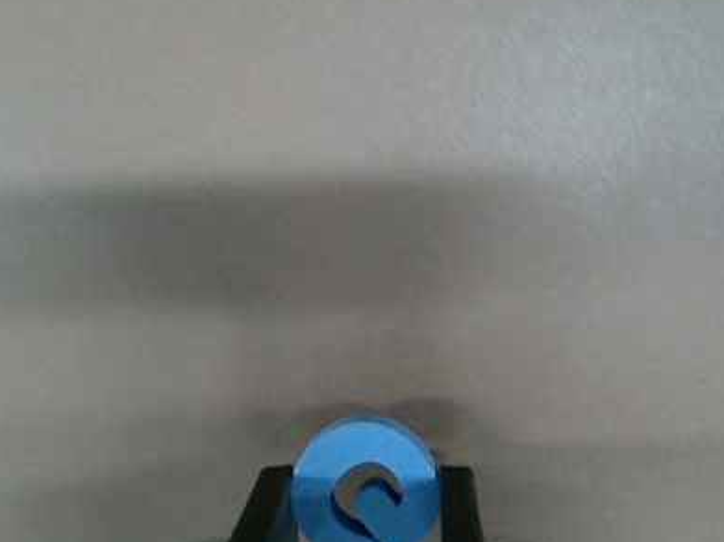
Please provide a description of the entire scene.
A blue object with a curled, letter-like opening sits between two black gripper fingers at the bottom of the view. Behind it is a plain grey surface with soft, dark shadows and a brighter sheen towards the upper right.
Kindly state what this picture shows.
The picture shows a blue, curled, letter-like piece between two dark gripper fingers against a plain grey surface.
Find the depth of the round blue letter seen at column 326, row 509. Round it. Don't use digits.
Fifteen centimetres.
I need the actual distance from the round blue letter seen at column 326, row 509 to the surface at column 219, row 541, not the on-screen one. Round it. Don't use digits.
Four centimetres.
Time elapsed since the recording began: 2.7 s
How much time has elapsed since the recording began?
The elapsed time is 2.7 s.
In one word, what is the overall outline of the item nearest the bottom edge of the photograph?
Round
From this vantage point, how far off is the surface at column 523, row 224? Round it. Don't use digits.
Sixteen centimetres.
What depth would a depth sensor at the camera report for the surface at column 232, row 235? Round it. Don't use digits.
Sixteen centimetres.
